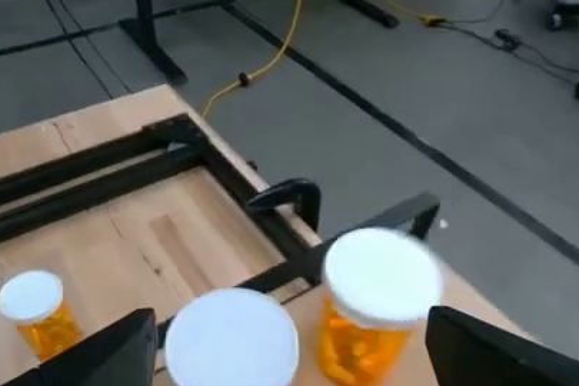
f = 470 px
> If the camera pans steadily, which direction, right or left, keeps the round white cap near (32,293) in view the longest?
left
> Were the photo reflected across its horizontal midline, where would the stray bottle near (380,268) end up, right or left?
right
> Does a tool sliding straight from the stray bottle near (380,268) to the round white cap near (32,293) move toward the image's right edge?
no
